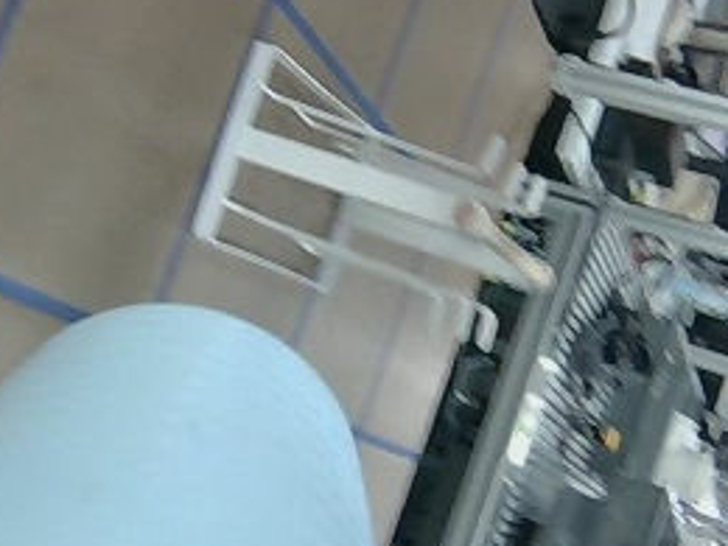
Who is nearer to the camera, the spot at pixel x=418, y=26 or the spot at pixel x=144, y=110? The spot at pixel x=144, y=110
between the spot at pixel x=172, y=147 and the spot at pixel x=480, y=7 which is further from camera The spot at pixel x=480, y=7
Which sits further from the lens, the spot at pixel x=214, y=219 or the spot at pixel x=21, y=172? The spot at pixel x=214, y=219
How much distance separates the camera from the spot at pixel x=88, y=312 (centimeters)? A rough figure will do. 68 cm
